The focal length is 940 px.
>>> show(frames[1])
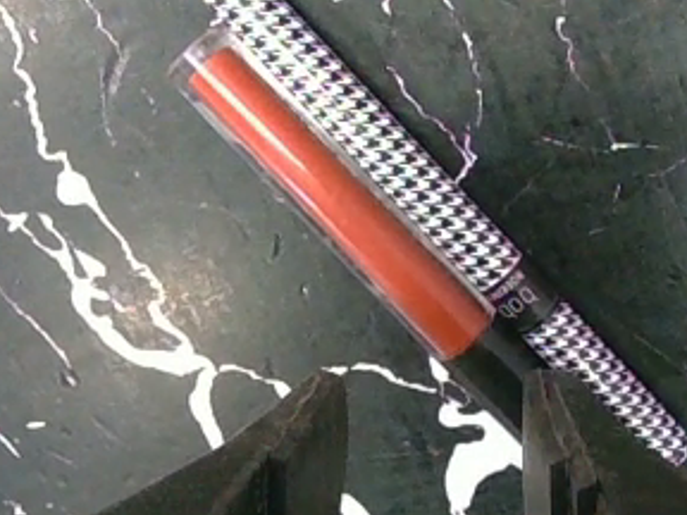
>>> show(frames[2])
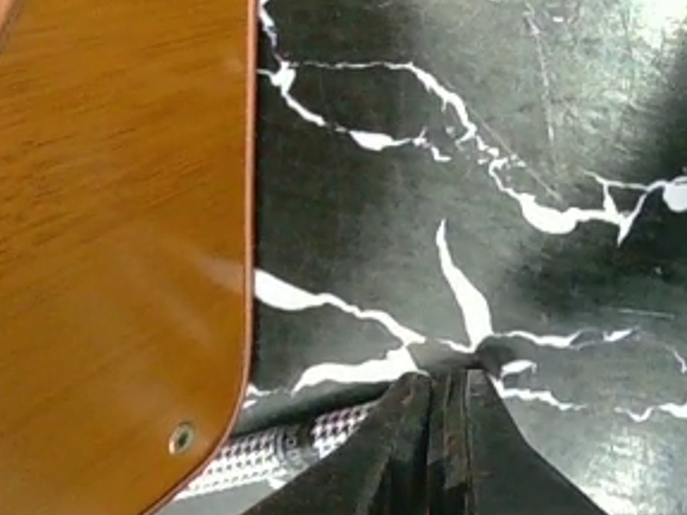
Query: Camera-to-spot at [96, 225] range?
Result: 0.144 m.
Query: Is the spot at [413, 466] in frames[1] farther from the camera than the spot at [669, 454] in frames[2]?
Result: Yes.
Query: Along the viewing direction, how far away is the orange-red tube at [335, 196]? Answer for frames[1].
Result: 0.155 m.
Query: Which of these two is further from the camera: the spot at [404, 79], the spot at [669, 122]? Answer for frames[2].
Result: The spot at [404, 79].
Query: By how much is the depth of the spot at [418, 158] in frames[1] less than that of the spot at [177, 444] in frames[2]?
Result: 0.028 m.
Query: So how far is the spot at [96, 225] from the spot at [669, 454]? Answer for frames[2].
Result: 0.098 m.
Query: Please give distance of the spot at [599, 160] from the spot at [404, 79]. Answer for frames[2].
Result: 0.034 m.
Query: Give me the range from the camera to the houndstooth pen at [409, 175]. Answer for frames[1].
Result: 0.152 m.
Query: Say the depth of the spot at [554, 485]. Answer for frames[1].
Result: 0.111 m.
